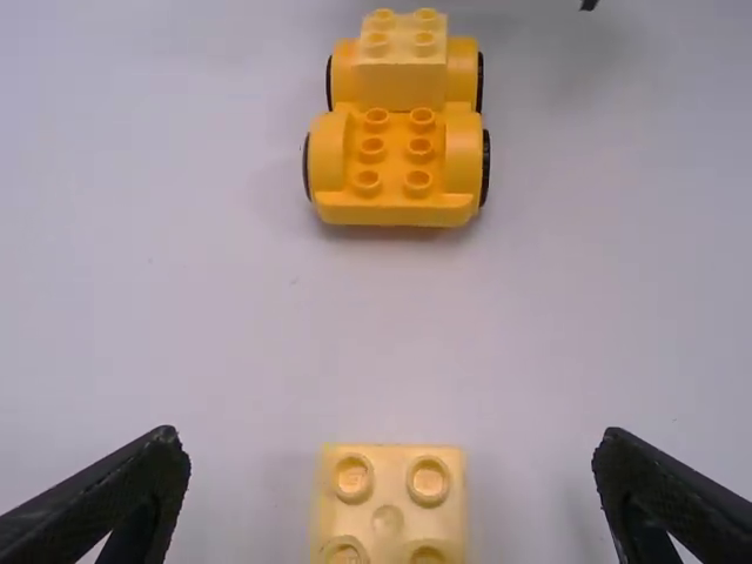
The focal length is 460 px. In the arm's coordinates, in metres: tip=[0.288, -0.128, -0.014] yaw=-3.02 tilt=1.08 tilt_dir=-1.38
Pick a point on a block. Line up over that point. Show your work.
Block: pixel (394, 517)
Where the gripper would land: (392, 462)
Offset right in the picture: about 0.000 m
Offset up in the picture: about -0.011 m
Picture right, in the arm's axes = (cos(yaw), sin(yaw)) = (cos(-3.02), sin(-3.02)) = (-0.993, -0.121)
Picture up, in the arm's axes = (-sin(yaw), cos(yaw)) = (0.121, -0.993)
Move = offset right * picture right + offset up * picture up = 0.000 * (-0.993, -0.121) + (-0.011) * (0.121, -0.993) = (-0.001, 0.011) m
New position = tip + move = (0.288, -0.128) + (-0.001, 0.011) = (0.287, -0.117) m
Distance to move = sqrt((-0.001)^2 + 0.011^2) = 0.011 m
Lined up already (within 0.02 m)? 0.011 < 0.02, so yes
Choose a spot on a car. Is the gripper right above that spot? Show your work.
Car: pixel (398, 200)
Where the gripper would land: (392, 462)
Offset right in the picture: about 0.003 m
Offset up in the picture: about 0.079 m
Picture right, in the arm's axes = (cos(yaw), sin(yaw)) = (cos(-3.02), sin(-3.02)) = (-0.993, -0.121)
Picture up, in the arm's axes = (-sin(yaw), cos(yaw)) = (0.121, -0.993)
Move = offset right * picture right + offset up * picture up = 0.003 * (-0.993, -0.121) + 0.079 * (0.121, -0.993) = (0.007, -0.079) m
New position = tip + move = (0.288, -0.128) + (0.007, -0.079) = (0.295, -0.207) m
Distance to move = sqrt(0.007^2 + (-0.079)^2) = 0.079 m
Lined up (within 0.02 m)? 0.079 >= 0.02, so no
